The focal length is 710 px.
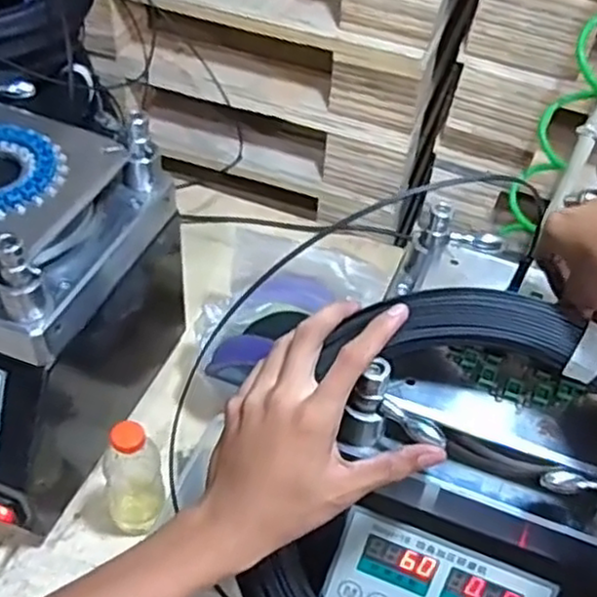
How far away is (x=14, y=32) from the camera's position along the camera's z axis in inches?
31.37

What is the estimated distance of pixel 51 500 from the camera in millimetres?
672

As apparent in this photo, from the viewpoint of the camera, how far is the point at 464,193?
1026mm

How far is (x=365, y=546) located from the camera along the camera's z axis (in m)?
0.501

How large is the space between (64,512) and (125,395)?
15.6 centimetres

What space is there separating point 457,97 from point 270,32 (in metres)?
0.264

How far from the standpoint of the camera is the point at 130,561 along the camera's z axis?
1.315 feet

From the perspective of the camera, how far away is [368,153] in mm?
1053

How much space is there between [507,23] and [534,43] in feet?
0.128

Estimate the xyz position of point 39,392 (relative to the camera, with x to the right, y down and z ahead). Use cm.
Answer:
(-20.2, 7.6, 55.5)

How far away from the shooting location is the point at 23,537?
2.117 feet

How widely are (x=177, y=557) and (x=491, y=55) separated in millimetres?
722

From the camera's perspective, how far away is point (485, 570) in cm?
48.1

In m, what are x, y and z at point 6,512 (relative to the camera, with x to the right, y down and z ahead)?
(-0.252, 0.187, 0.604)

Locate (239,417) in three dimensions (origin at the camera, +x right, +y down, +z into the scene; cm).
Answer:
(-3.8, 7.8, 45.3)

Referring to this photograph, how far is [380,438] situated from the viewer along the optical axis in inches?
18.52
